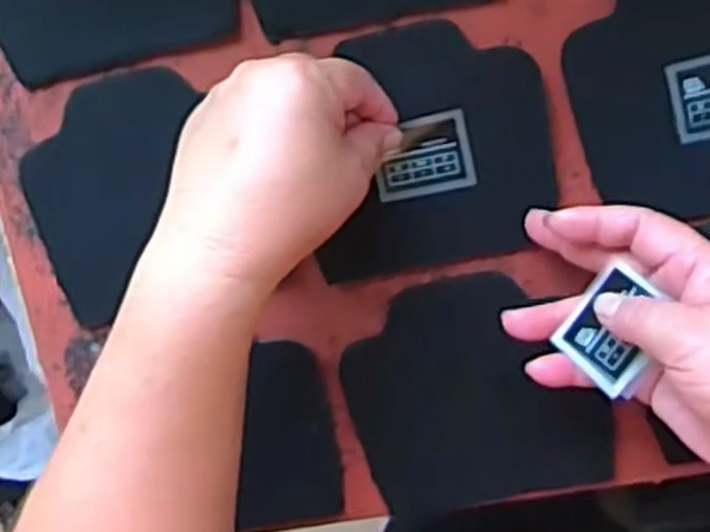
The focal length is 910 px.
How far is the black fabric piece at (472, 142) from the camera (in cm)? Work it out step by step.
Endpoints: (432, 20), (432, 268)
Actual span ≈ 12.1 cm
Apparent span = 268 - 20 = 248 px
Distance = focal length · actual span / apparent span = 910 · 12.1 / 248 = 44.4 cm
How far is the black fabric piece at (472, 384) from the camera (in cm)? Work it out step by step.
Endpoints: (364, 454), (610, 404)
Actual span ≈ 12.7 cm
Apparent span = √((610 - 364)² + (454 - 404)²) = 251 px
Distance = focal length · actual span / apparent span = 910 · 12.7 / 251 = 46.0 cm
